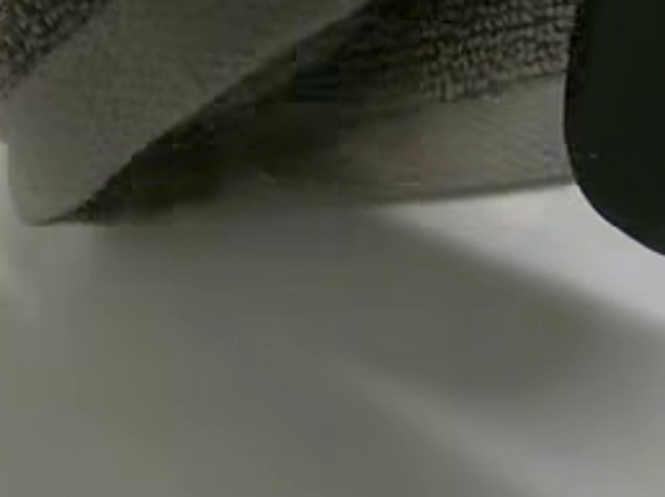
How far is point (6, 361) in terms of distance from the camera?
24.2cm

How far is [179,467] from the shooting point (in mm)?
213

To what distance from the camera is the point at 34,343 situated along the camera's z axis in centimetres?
24.4

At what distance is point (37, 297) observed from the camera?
10.00 inches

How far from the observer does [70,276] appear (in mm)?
256
